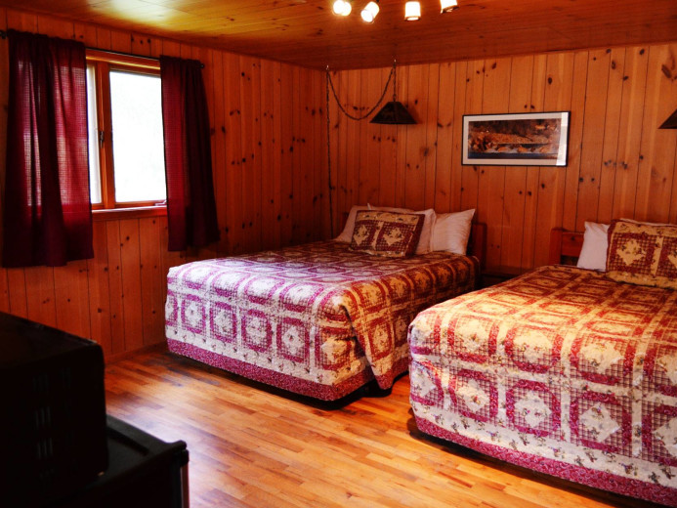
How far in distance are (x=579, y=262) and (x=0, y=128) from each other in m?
3.60

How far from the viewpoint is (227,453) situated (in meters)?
2.66

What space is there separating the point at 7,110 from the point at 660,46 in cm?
393

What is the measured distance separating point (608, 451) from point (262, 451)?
149 cm

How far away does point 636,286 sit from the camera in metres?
3.29

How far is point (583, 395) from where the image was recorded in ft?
7.51

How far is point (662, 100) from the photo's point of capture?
366 cm

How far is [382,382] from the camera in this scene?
10.6 ft

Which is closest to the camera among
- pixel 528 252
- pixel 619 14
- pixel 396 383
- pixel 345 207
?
pixel 619 14

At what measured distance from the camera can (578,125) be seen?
3.98 m

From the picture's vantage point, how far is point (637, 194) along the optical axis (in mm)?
3820

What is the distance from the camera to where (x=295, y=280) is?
3348mm

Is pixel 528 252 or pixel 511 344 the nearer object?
pixel 511 344

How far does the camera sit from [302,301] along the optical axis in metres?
3.12

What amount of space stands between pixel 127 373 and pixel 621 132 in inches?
141

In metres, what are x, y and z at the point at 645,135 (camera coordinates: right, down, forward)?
(2.02, -0.78, 3.75)

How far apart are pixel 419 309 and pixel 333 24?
1.77 meters

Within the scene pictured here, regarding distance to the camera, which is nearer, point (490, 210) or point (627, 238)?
point (627, 238)

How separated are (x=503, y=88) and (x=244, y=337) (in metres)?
2.61

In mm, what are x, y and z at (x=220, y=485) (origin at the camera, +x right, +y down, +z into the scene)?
(-490, 958, 2403)

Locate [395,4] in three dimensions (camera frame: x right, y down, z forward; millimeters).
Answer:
(282, -1241, 2861)

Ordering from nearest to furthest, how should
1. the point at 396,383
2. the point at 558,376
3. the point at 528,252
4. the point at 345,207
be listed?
the point at 558,376, the point at 396,383, the point at 528,252, the point at 345,207

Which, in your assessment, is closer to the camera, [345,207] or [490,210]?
[490,210]
